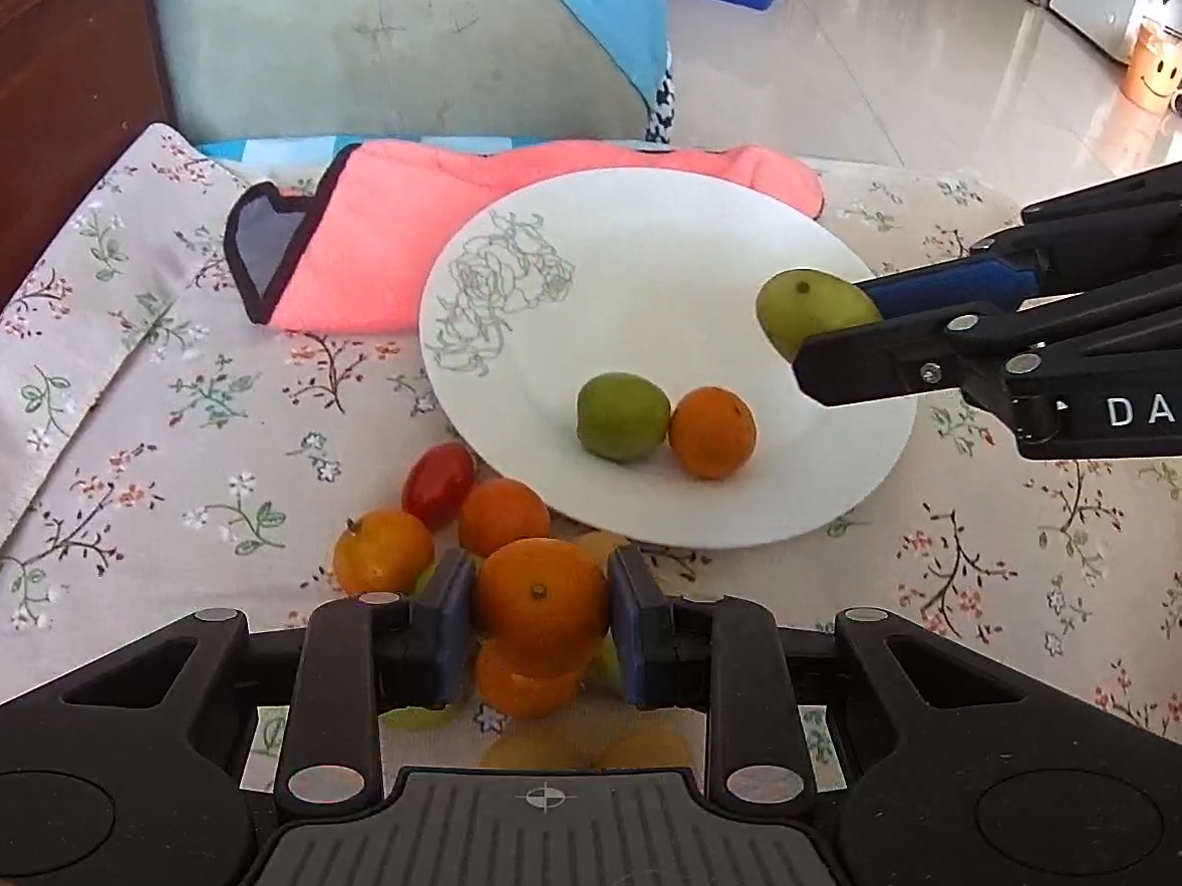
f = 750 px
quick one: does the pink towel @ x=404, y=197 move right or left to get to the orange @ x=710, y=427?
right

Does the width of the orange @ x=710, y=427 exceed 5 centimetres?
nope

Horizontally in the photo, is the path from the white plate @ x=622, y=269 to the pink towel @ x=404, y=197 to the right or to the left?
left

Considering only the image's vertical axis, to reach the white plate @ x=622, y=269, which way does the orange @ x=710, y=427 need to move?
up

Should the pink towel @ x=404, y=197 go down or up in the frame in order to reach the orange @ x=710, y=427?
down

